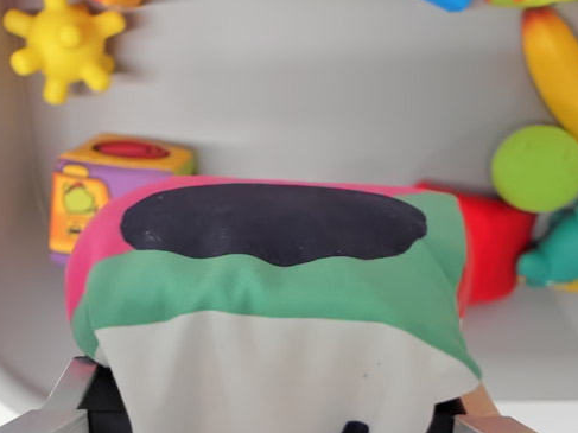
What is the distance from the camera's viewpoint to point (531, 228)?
453mm

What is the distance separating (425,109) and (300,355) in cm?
38.8

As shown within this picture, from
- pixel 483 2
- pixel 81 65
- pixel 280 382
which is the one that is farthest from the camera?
pixel 483 2

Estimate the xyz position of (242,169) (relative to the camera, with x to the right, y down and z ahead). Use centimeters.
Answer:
(-3.6, -3.6, 46.0)

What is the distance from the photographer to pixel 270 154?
1.500 ft

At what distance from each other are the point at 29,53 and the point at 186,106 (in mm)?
112

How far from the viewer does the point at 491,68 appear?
43.9 centimetres

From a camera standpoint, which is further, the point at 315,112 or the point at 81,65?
the point at 315,112

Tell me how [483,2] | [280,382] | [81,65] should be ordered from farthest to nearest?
1. [483,2]
2. [81,65]
3. [280,382]

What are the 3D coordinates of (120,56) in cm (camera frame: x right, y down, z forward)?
(-12.2, -11.6, 43.6)

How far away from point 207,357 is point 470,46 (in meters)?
0.403

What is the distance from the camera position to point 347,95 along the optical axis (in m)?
0.445

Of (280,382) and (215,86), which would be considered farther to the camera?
(215,86)

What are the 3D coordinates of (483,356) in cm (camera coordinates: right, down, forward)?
(14.4, 10.4, 44.9)

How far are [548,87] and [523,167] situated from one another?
6.0cm

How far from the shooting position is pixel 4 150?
0.411 metres

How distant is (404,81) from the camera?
17.38 inches

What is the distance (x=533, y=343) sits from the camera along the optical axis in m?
0.458

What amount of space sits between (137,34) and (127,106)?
5.2 cm

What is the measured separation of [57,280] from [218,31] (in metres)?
0.219

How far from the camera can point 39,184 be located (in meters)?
0.450

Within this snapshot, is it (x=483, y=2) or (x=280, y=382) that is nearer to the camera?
(x=280, y=382)

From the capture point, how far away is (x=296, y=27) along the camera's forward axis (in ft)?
1.414
